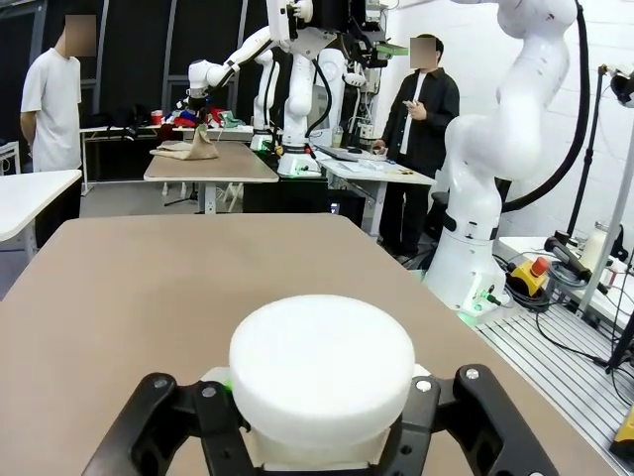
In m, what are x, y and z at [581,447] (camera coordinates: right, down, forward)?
(0.249, 0.190, 0.229)

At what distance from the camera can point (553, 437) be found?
0.246 metres

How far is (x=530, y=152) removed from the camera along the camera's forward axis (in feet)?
1.723

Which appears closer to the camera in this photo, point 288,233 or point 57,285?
point 57,285

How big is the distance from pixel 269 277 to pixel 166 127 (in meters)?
3.414

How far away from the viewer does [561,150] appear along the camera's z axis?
6.498 feet

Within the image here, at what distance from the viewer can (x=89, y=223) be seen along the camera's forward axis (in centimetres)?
60.3

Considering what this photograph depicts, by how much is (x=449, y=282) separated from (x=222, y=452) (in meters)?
0.675

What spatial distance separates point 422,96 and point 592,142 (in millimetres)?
1216

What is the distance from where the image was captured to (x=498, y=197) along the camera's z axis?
2.123 feet

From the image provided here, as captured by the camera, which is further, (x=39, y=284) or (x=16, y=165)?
(x=16, y=165)

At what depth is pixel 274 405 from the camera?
85mm

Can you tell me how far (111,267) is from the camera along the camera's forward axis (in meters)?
0.462

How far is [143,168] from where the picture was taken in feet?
13.420

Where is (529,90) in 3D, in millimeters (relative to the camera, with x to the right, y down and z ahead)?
(394, -282, 536)

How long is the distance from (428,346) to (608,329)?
2.200 feet

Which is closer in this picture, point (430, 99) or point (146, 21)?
point (430, 99)
